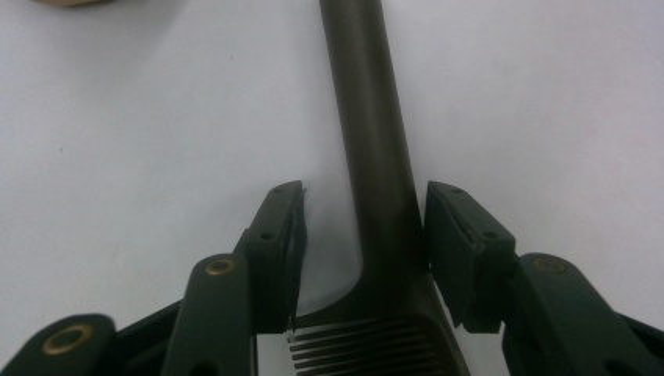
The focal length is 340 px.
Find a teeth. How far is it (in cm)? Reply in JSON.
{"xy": [370, 348], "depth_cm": 9.6}
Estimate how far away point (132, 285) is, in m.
0.106
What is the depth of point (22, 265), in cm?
10.5
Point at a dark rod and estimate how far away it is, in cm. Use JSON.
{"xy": [362, 74], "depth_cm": 10.0}
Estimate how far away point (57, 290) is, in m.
0.105
